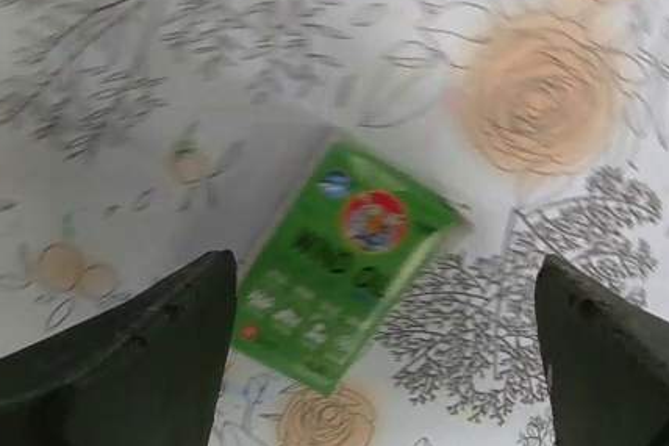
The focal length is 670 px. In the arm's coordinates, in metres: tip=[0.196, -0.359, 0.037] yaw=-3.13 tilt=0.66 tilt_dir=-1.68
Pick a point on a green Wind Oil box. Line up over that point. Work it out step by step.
Green Wind Oil box: at (366, 224)
Spot straight below the gripper: (380, 266)
Offset right in the picture ~ -0.004 m
Offset up in the picture ~ 0.009 m
Picture right, in the arm's axes = (cos(yaw), sin(yaw)) = (cos(-3.13), sin(-3.13)) = (-1.000, -0.012)
Picture up, in the arm's axes = (-sin(yaw), cos(yaw)) = (0.012, -1.000)
Move = offset right * picture right + offset up * picture up = -0.004 * (-1.000, -0.012) + 0.009 * (0.012, -1.000) = (0.004, -0.009) m
Target = tip + move = (0.196, -0.359) + (0.004, -0.009) = (0.200, -0.368) m
Length of the move = sqrt(0.004**2 + (-0.009)**2) = 0.010 m
Already lined up (within 0.02 m)? 0.010 < 0.02, so yes
